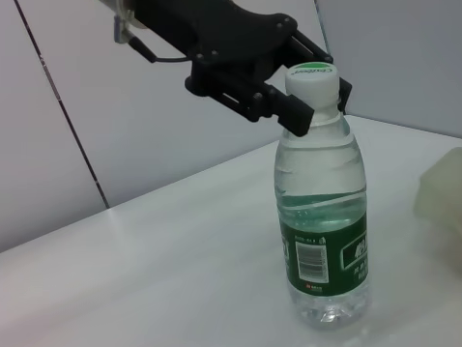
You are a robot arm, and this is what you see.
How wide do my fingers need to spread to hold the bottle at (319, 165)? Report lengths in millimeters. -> About 61 millimeters, judging by the image.
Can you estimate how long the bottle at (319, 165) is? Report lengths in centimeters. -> Maybe 19.4 centimeters.
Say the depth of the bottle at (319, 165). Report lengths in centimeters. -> It's 38.5 centimeters away.
